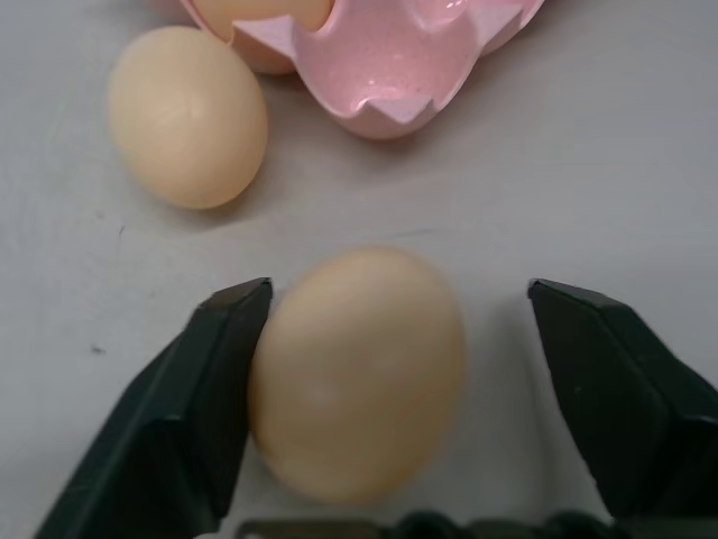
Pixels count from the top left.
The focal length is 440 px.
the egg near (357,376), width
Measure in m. 0.038 m.
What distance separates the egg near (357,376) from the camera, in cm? 7.1 cm.
